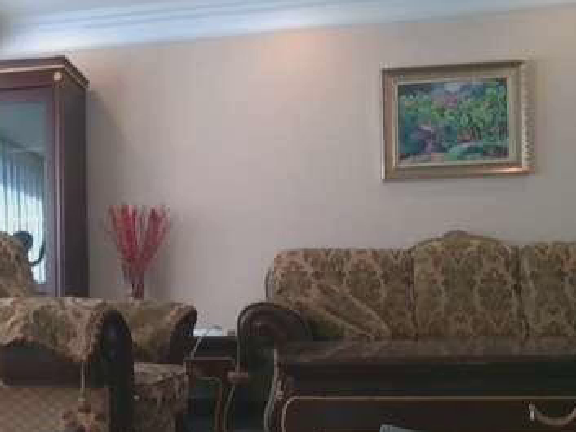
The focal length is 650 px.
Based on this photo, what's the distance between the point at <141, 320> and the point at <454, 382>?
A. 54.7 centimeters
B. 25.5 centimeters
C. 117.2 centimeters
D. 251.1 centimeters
C. 117.2 centimeters
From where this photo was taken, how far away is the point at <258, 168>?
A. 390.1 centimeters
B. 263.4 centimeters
A. 390.1 centimeters
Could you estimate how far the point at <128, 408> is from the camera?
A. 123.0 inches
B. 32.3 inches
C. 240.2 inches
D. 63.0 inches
D. 63.0 inches
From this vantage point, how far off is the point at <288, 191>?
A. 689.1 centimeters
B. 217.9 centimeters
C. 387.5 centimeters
C. 387.5 centimeters
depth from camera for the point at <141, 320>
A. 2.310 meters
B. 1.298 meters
A. 2.310 meters
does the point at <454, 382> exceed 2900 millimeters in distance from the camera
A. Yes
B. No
B. No
